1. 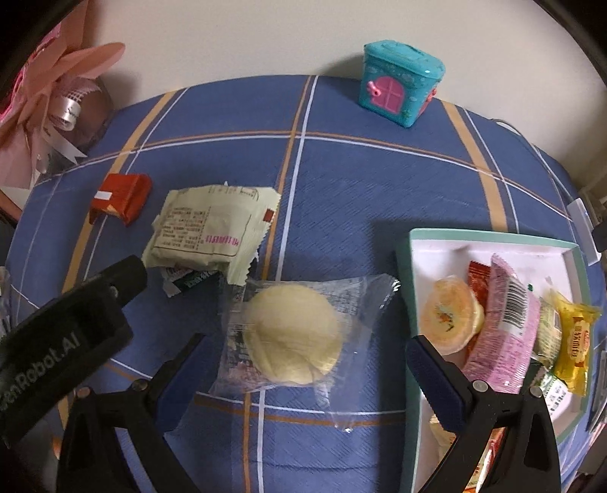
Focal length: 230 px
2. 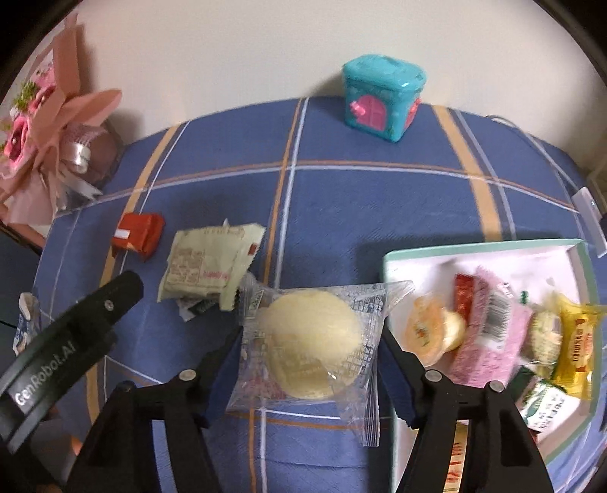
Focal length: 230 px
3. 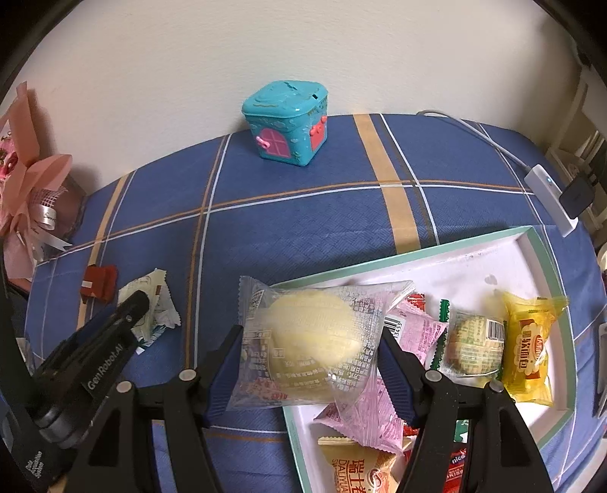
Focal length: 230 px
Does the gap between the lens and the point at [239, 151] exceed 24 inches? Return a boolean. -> False
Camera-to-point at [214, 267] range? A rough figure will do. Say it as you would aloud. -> Nine inches.
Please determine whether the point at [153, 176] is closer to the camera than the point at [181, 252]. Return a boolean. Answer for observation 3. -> False
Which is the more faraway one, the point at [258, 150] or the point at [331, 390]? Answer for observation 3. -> The point at [258, 150].
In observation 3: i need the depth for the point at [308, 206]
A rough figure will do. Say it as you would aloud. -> Nine inches.
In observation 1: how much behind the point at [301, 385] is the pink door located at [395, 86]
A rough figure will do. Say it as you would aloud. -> Two inches.
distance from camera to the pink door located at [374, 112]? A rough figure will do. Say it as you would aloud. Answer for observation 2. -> Eight inches.
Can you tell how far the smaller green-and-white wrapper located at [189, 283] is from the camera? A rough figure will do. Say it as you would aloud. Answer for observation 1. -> Six inches.
